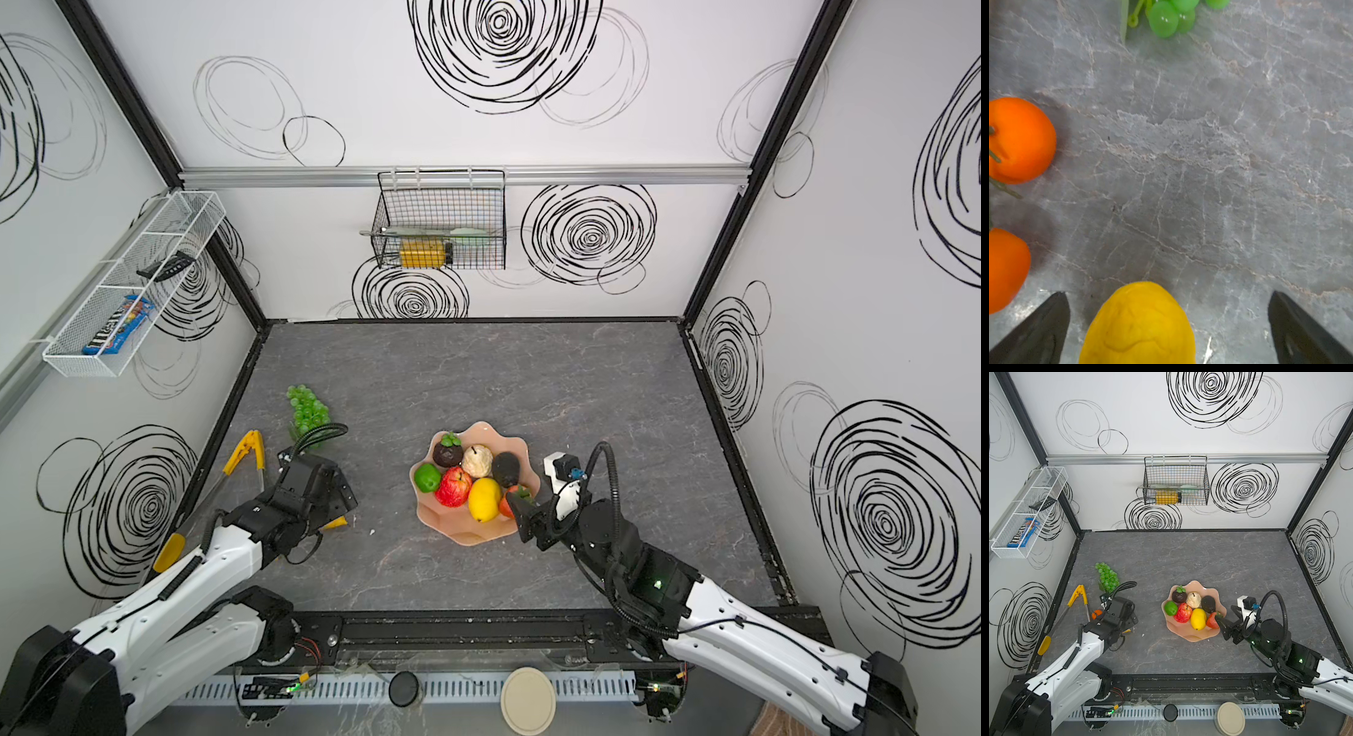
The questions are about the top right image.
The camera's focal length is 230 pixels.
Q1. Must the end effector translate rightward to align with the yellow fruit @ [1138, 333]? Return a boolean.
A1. false

